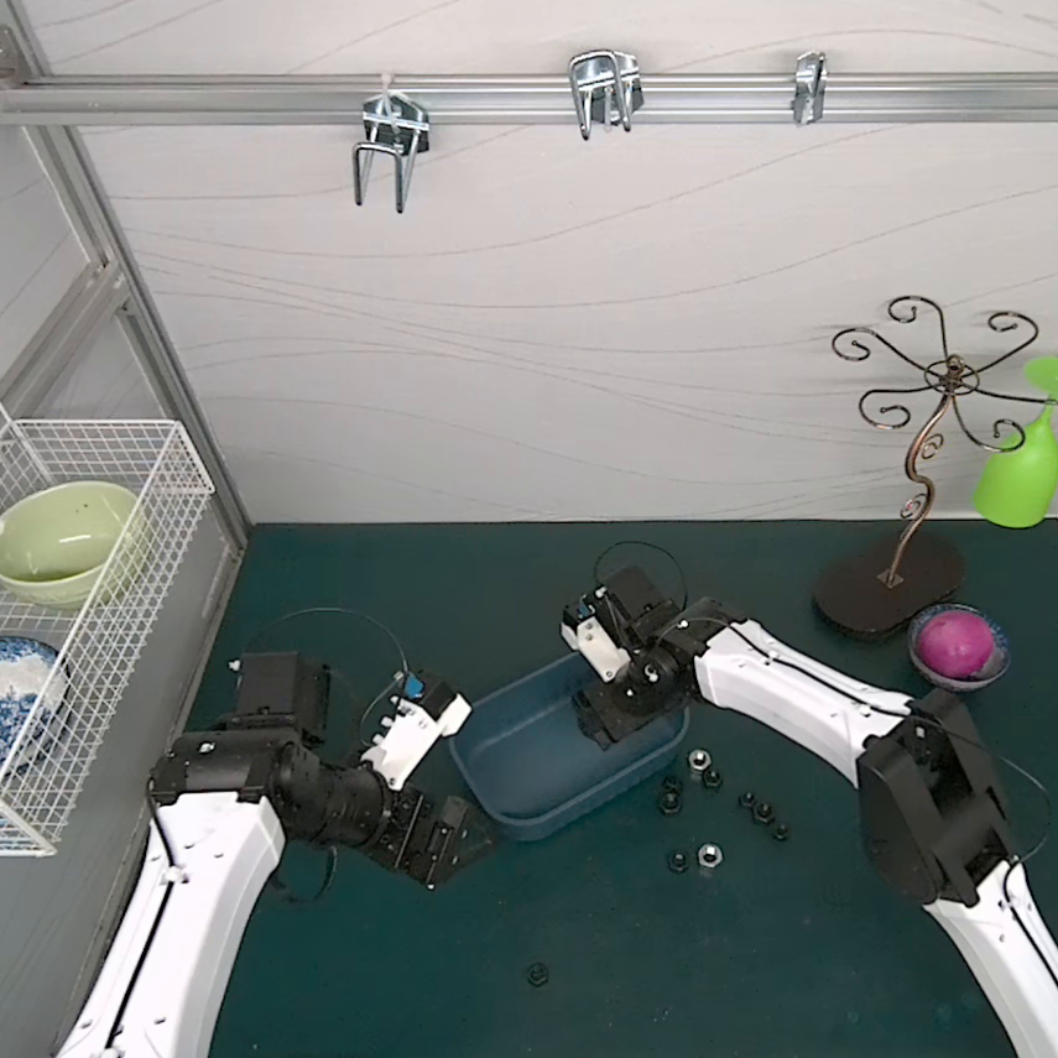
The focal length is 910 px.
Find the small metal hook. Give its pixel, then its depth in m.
(807, 98), 0.790 m
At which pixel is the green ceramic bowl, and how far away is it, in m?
(52, 546), 0.732 m
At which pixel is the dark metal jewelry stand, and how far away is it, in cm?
(868, 605), 113.6 cm
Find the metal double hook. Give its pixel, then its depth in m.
(395, 123), 0.798 m
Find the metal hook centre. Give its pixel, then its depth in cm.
(608, 98), 76.7 cm
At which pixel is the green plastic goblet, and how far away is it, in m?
(1016, 486), 0.967 m
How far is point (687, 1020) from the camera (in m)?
0.834
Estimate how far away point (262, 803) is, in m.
0.534
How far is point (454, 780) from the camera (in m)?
0.934
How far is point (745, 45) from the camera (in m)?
0.804
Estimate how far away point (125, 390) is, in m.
0.994
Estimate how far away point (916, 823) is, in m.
0.603
